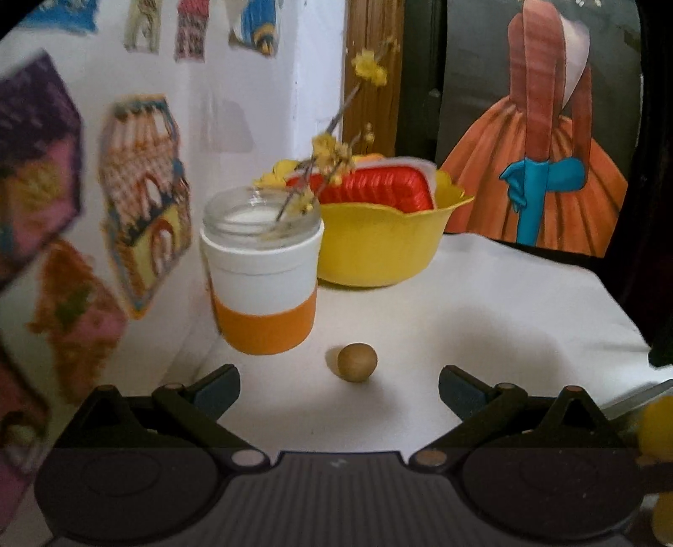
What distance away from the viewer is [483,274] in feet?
1.157

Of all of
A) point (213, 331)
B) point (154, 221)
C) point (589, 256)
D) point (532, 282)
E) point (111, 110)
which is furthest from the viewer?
point (589, 256)

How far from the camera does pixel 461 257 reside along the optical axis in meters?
0.387

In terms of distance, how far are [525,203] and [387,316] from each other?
1.888ft

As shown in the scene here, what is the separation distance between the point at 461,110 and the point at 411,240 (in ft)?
1.544

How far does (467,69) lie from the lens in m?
0.477

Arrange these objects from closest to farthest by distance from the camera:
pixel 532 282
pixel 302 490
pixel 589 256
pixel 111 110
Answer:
1. pixel 302 490
2. pixel 111 110
3. pixel 532 282
4. pixel 589 256

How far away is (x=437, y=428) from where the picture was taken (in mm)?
181

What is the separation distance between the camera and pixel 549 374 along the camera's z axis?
0.219 meters

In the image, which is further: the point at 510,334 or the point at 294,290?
the point at 510,334

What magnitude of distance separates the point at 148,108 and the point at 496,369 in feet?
0.963

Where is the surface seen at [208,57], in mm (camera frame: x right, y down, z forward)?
(-89, -159, 153)

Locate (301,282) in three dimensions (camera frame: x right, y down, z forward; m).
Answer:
(-0.025, -0.006, 0.207)

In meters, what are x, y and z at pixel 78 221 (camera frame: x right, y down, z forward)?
(-0.097, -0.026, 0.084)

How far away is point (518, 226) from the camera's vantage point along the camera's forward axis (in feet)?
2.155

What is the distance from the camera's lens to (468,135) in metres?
0.559

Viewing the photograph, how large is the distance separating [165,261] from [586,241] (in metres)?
0.935

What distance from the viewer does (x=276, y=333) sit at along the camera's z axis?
0.218 m

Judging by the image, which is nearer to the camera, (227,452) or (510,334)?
(227,452)

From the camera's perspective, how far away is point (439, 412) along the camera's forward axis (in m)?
0.193

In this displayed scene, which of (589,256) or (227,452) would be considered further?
(589,256)

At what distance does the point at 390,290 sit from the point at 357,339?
0.085 meters

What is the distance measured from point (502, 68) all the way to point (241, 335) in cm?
69.3
